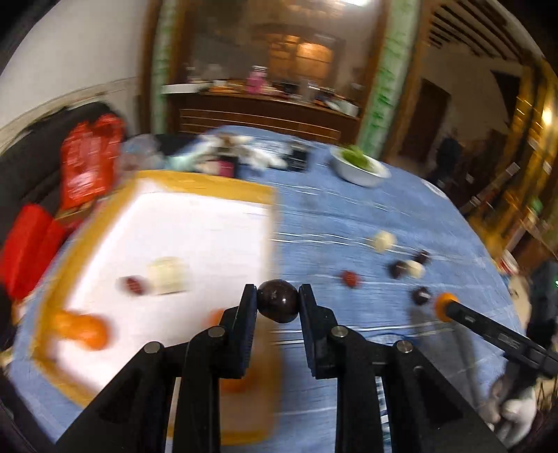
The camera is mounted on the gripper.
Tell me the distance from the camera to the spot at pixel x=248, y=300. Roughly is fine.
Estimated at 98 millimetres.
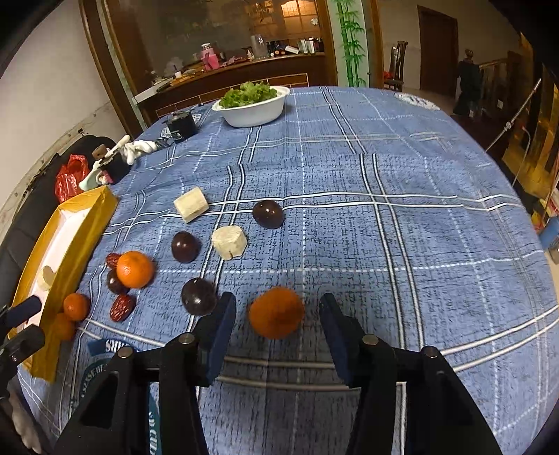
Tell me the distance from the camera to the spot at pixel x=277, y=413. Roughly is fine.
Estimated at 99 millimetres.
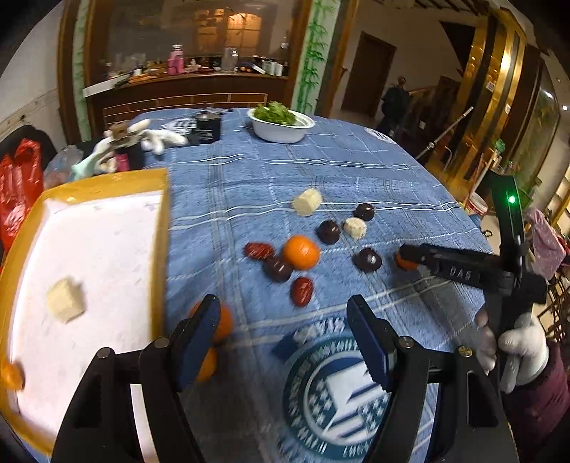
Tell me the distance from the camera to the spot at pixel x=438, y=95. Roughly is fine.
Estimated at 2176 millimetres.
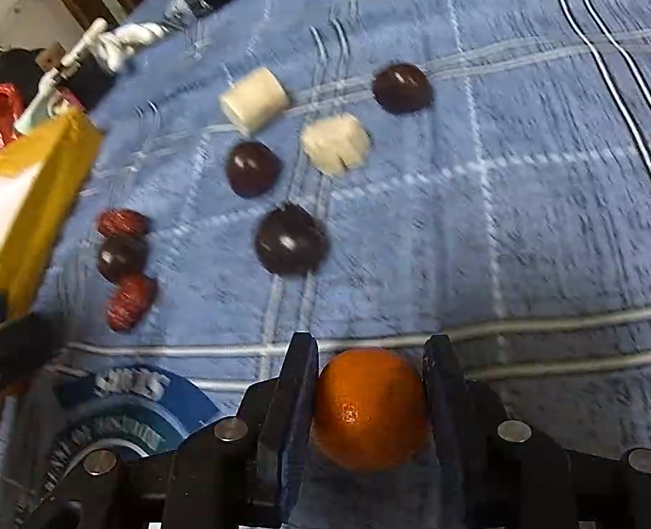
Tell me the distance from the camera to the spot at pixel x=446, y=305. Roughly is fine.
Estimated at 139 millimetres.
